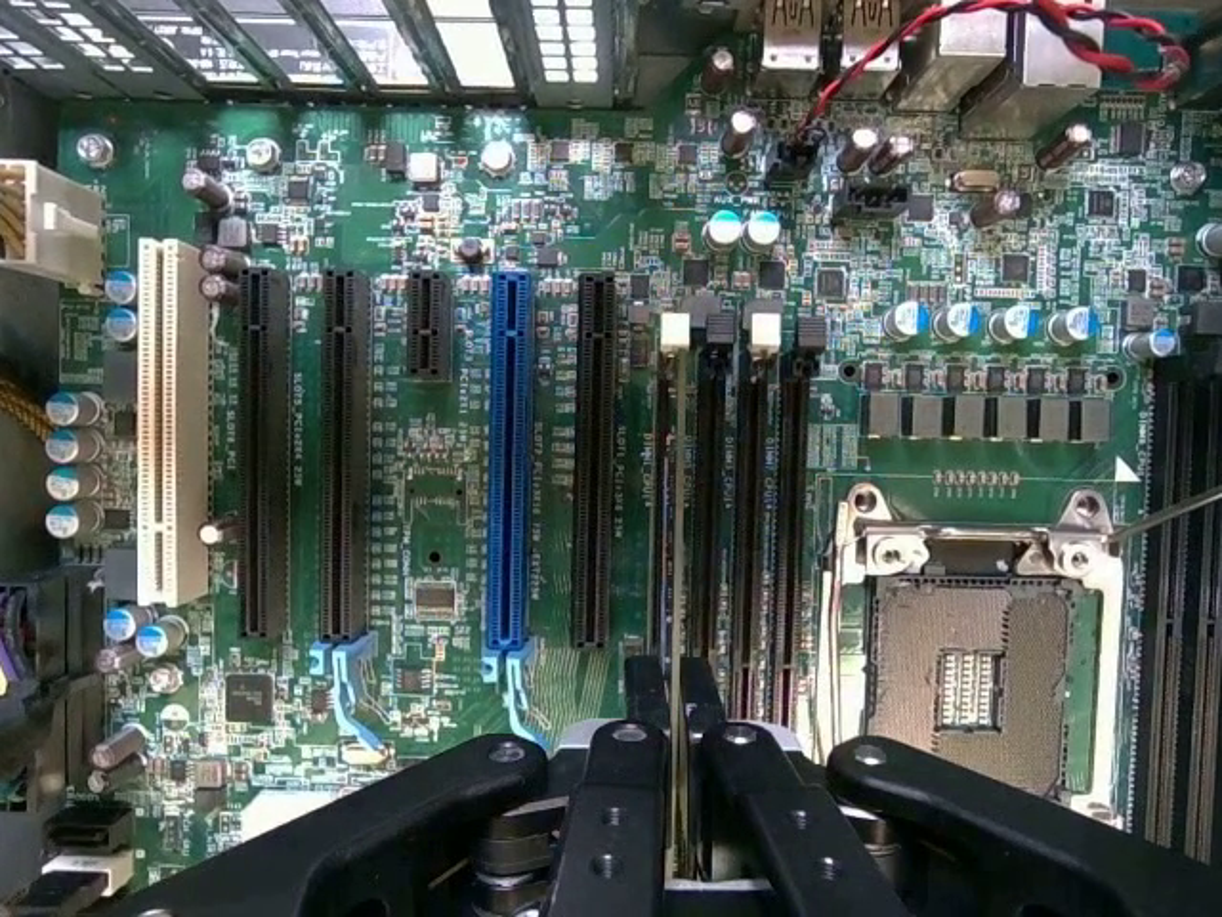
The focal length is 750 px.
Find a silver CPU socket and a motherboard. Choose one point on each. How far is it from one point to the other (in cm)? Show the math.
Silver CPU socket: pixel (965, 669), depth ~ 18.9 cm
Motherboard: pixel (442, 575), depth ~ 19.1 cm
Gap across the image ~ 13.5 cm
Depth gap = 19.1 - 18.9 = 0.2 cm
Total distance = sqrt(gap across the image**2 + depth gap**2) = sqrt(13.5**2 + 0.2**2) = 13.5 cm
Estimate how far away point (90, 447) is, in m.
0.185
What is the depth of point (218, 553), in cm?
18.9
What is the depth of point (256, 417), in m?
0.182
